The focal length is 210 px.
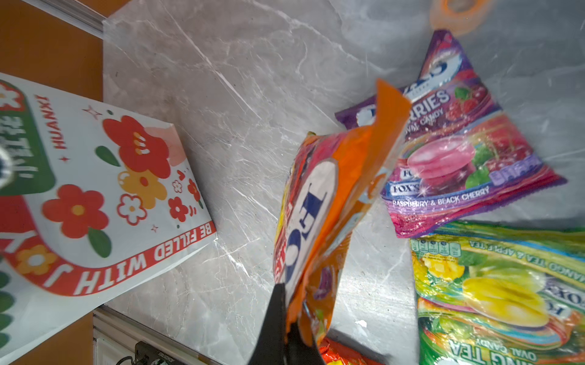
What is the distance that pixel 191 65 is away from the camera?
15.49 inches

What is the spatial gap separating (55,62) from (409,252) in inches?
32.58

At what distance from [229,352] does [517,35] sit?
52.9 centimetres

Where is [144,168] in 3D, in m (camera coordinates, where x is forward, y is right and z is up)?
(0.266, -0.182, 0.011)

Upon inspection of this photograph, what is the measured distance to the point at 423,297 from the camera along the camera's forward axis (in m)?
0.208

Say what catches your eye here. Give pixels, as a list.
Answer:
- orange candy bag (316,214)

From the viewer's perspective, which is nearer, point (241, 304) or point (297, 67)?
point (297, 67)

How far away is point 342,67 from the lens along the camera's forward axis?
0.263 m

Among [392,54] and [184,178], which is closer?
[392,54]

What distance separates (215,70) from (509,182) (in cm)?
41.2

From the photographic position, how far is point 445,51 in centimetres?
18.8

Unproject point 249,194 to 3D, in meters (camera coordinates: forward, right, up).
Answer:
(0.328, -0.058, -0.027)

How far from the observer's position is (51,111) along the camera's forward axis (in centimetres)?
20.2

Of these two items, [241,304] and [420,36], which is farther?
[241,304]

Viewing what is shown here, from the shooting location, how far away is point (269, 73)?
1.025 feet

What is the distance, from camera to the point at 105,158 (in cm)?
22.9

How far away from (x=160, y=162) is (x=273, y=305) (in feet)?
0.929

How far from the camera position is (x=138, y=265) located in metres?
0.217
